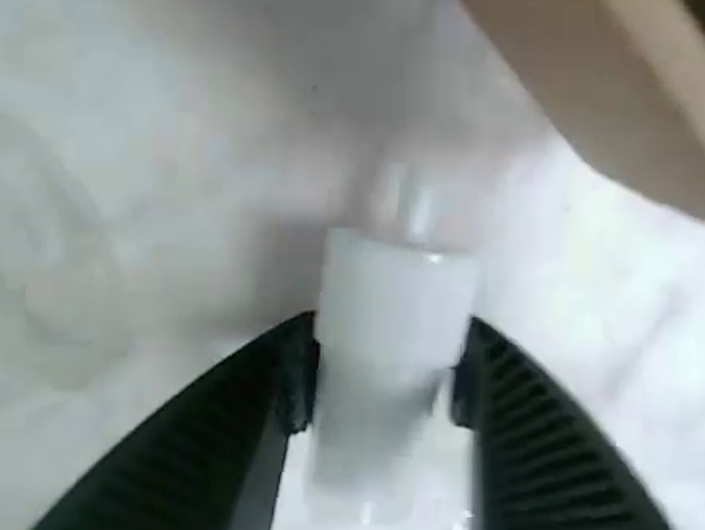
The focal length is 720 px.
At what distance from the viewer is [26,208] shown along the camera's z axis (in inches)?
4.85

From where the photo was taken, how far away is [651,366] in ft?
0.475

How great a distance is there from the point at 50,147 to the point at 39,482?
0.065 meters

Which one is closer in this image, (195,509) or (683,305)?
(195,509)

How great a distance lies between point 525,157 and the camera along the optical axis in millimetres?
132

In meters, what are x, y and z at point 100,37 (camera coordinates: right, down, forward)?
(-0.039, -0.035, 0.115)

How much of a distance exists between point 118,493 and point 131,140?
5.8 centimetres

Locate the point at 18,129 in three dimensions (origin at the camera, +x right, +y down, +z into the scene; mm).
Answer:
(-54, -22, 120)

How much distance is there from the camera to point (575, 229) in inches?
5.39

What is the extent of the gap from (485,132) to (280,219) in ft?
0.132

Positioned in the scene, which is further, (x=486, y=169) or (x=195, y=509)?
(x=486, y=169)

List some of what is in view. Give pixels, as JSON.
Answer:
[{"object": "box", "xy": [601, 41]}]

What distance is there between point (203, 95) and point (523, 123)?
0.185 feet

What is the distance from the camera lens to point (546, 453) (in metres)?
0.099

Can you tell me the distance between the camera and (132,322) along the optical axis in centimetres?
13.4

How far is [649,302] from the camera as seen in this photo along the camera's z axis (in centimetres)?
14.2

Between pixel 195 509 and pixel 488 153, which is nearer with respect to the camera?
pixel 195 509

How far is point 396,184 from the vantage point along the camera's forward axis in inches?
5.20
